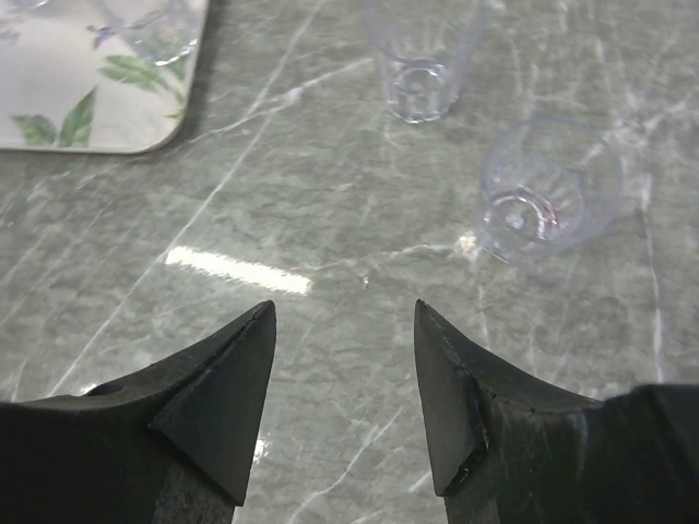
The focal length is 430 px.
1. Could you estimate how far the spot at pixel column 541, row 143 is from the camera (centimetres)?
35.8 centimetres
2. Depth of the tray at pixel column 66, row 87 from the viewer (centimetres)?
40.9 centimetres
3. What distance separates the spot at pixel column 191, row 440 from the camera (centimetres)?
7.6 centimetres
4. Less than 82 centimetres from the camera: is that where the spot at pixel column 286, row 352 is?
yes
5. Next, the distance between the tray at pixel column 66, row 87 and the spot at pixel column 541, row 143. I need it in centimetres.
44.3 centimetres
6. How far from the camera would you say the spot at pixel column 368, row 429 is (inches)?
12.5 inches
